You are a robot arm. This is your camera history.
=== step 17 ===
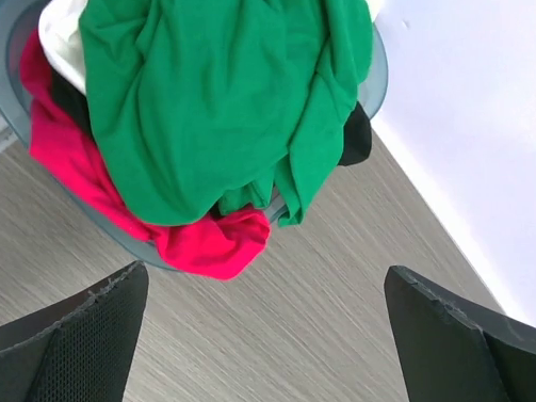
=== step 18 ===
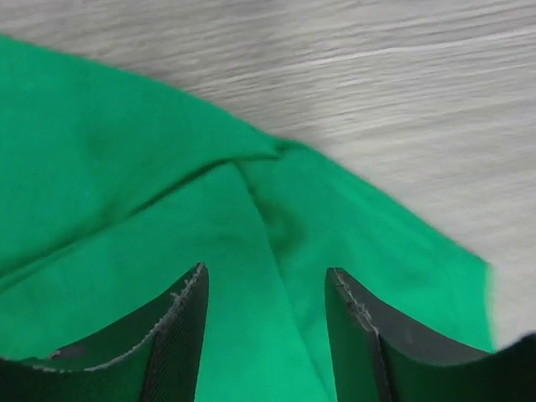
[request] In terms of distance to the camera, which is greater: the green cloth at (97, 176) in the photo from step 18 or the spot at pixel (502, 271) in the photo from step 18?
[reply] The spot at pixel (502, 271) in the photo from step 18 is farther.
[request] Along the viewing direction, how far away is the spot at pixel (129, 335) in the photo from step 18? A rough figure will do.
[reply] That's 3 inches.
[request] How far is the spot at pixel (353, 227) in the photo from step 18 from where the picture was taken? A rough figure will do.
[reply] Looks like 8 inches.
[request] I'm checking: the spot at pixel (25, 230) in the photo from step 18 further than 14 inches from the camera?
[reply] no
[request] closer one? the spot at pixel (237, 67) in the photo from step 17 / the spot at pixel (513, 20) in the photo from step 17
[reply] Should be the spot at pixel (237, 67) in the photo from step 17.
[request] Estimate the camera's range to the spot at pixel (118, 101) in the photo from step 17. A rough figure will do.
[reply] Looks like 11 inches.
